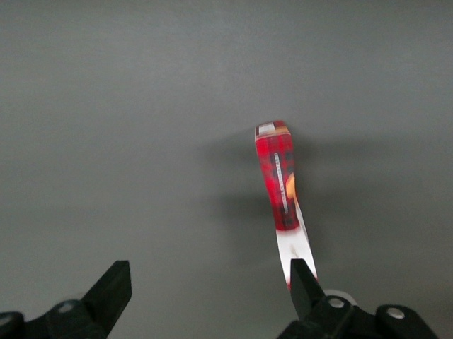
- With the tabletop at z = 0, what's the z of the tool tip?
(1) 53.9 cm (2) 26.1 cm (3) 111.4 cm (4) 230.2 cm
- (2) 26.1 cm
